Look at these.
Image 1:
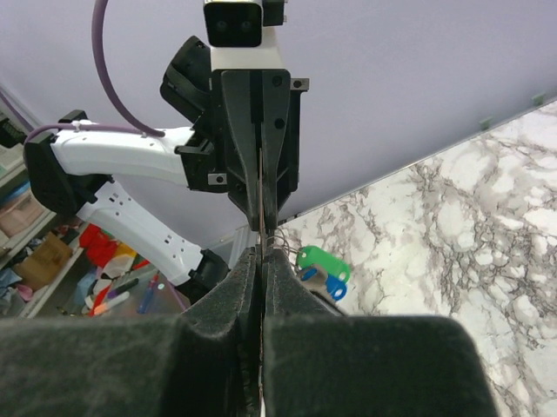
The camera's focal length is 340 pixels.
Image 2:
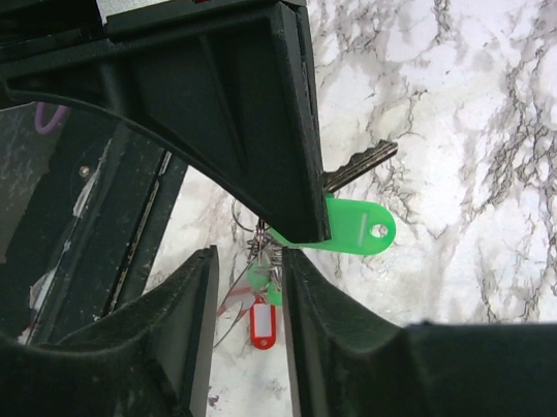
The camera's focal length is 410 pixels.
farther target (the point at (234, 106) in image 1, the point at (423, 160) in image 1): point at (423, 160) in image 1
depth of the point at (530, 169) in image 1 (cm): 54.0
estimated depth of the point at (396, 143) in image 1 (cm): 75.1
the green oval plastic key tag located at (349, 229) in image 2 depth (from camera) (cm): 15.1
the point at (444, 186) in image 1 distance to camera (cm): 61.7
